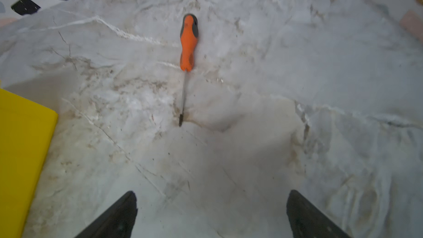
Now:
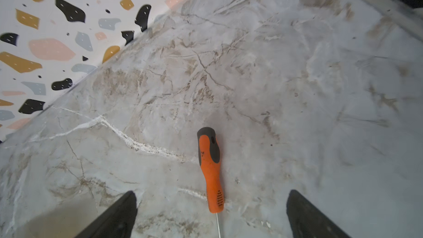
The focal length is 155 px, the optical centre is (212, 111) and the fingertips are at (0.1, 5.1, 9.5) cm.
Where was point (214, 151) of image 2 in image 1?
[193, 29]
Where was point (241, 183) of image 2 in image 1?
[208, 58]
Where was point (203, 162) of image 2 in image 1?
[185, 32]
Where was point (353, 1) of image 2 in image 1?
out of view
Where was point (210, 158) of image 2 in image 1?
[191, 31]
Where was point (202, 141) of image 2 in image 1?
[187, 19]
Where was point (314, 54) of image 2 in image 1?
out of view
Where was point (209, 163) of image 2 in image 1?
[187, 34]
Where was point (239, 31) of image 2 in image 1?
out of view
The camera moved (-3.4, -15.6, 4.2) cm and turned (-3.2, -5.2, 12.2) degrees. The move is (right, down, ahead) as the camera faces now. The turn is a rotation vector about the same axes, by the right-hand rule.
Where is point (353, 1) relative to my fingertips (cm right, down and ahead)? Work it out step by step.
Match in image 1: out of view, so can't triangulate
Depth by eye ≈ 18.6 cm
Right of the camera ≈ 17.0 cm
Down from the camera ≈ -12.4 cm
From the fingertips = (right, down, depth) - fingertips = (17.0, -12.4, 18.6) - (0.1, 5.1, 9.5) = (16.9, -17.5, 9.1) cm
Between the fingers? no
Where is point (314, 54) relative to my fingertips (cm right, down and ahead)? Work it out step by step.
Match in image 1: out of view, so can't triangulate
Depth by eye ≈ 18.4 cm
Right of the camera ≈ 12.2 cm
Down from the camera ≈ -6.3 cm
From the fingertips = (right, down, depth) - fingertips = (12.2, -6.3, 18.4) - (0.1, 5.1, 9.5) = (12.1, -11.4, 8.9) cm
Between the fingers? no
